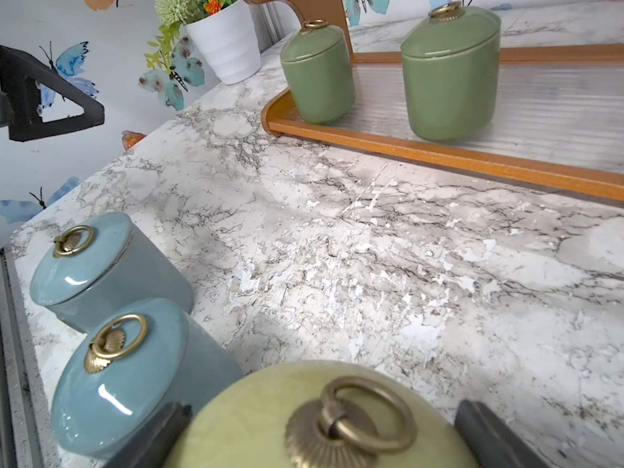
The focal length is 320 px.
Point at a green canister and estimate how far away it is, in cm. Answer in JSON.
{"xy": [451, 48], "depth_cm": 23.2}
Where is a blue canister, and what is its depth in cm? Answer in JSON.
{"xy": [104, 268], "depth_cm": 21.3}
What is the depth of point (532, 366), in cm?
17.1
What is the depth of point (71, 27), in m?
0.564
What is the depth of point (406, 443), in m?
0.069
